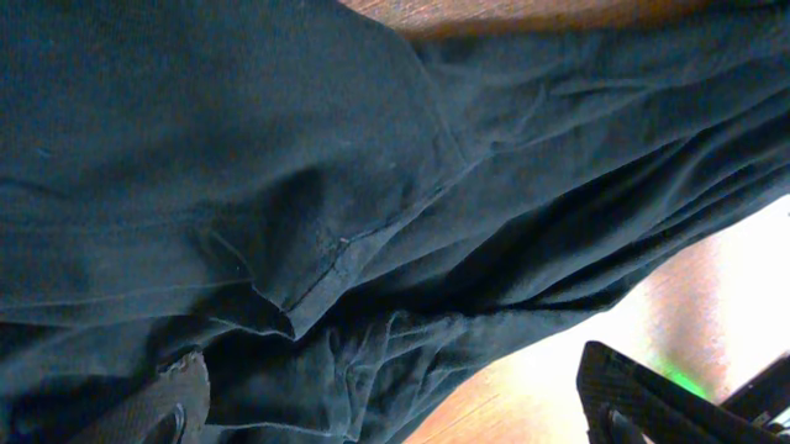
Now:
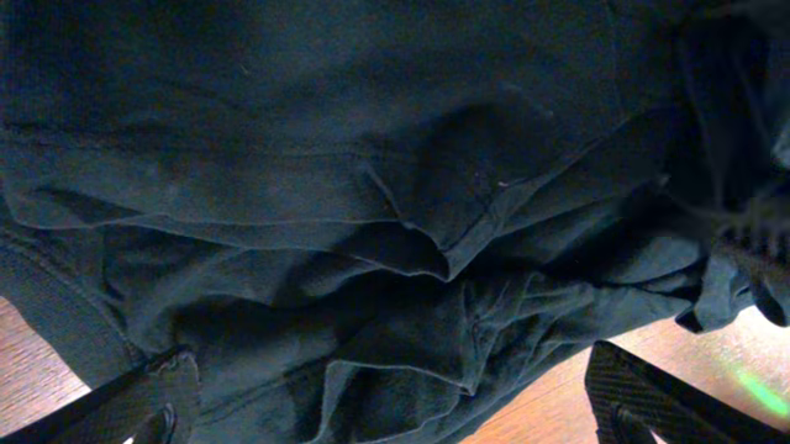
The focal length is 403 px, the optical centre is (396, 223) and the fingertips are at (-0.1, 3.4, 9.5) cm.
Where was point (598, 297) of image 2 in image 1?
[470, 327]
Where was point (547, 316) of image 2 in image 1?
[429, 348]
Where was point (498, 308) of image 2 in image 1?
[364, 352]
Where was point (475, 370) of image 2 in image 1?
[352, 416]
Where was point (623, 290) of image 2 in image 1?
[500, 314]
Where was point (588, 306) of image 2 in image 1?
[463, 336]
